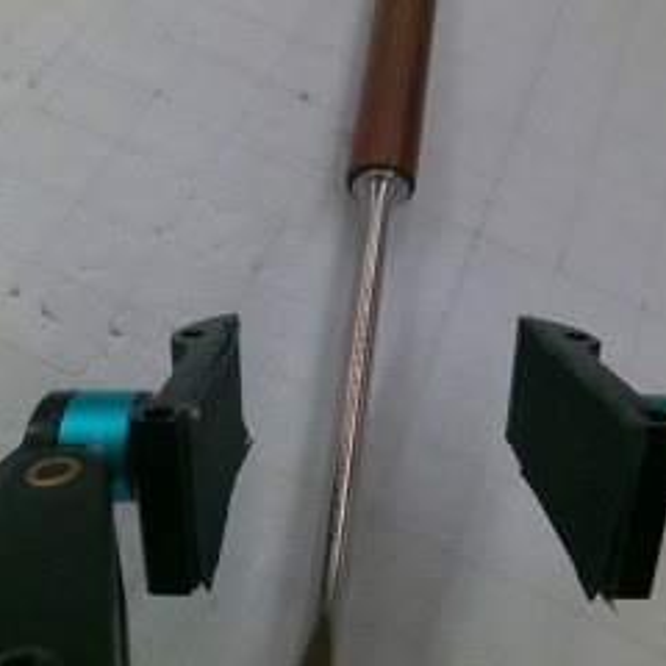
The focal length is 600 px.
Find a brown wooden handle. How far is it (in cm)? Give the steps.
Pixel: (387, 142)
Endpoints: (362, 89), (423, 96)
Size in pixels = sqrt((423 - 362)^2 + (96 - 89)^2) = 61 px
Real size ≈ 1.6 cm
Depth = focal length * real size / size in pixels = 600 * 1.6 / 61 = 15.7 cm
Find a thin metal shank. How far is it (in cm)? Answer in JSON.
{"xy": [378, 187], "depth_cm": 14.5}
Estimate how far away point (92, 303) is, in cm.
14.1
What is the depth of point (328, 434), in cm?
13.7
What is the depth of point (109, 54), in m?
0.169
